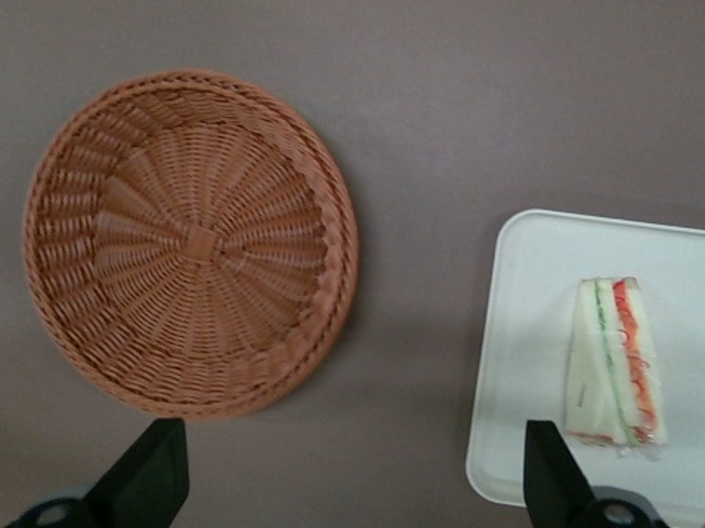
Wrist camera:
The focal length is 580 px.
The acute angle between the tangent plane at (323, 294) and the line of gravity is 33°.
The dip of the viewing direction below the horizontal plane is 79°.
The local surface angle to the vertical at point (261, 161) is 83°.
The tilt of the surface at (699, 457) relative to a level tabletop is 0°.
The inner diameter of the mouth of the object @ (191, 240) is 27 cm.
